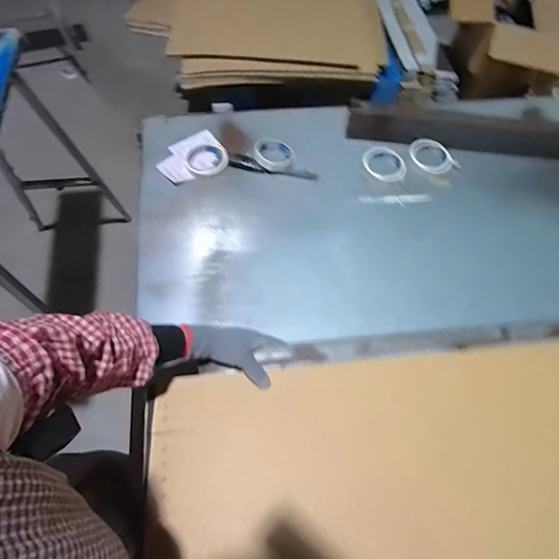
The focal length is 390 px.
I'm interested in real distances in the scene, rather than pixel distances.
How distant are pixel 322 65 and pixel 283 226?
1438 millimetres

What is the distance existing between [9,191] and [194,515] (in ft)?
4.857

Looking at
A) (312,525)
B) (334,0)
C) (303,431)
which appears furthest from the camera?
(334,0)

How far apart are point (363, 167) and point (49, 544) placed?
834 mm

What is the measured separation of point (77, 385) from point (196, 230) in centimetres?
44.2

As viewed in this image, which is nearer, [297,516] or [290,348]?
[297,516]

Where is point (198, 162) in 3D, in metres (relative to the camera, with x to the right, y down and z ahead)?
(-0.179, -0.257, 0.857)

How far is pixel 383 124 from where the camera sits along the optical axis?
89.9cm

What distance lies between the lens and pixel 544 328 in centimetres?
63.5

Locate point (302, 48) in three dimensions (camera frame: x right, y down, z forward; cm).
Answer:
(11.1, -110.0, 185.4)

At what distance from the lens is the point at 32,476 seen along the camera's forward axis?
0.722ft

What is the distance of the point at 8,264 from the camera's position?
1.697m

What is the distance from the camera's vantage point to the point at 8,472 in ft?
0.663

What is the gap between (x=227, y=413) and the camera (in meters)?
0.546

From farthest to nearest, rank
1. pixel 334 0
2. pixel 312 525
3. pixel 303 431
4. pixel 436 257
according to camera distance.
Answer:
pixel 334 0 → pixel 436 257 → pixel 303 431 → pixel 312 525

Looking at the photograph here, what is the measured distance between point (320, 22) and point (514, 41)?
85.1 centimetres

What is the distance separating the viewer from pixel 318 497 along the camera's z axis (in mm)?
503

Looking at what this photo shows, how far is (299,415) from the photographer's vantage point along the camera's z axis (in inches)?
21.87

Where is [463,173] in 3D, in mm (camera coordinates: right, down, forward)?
(406, -235, 859)

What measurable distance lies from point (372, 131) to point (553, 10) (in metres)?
1.736

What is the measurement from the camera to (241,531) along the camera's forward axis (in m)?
0.475

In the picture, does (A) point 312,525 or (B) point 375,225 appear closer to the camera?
(A) point 312,525

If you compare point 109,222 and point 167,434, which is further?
point 109,222
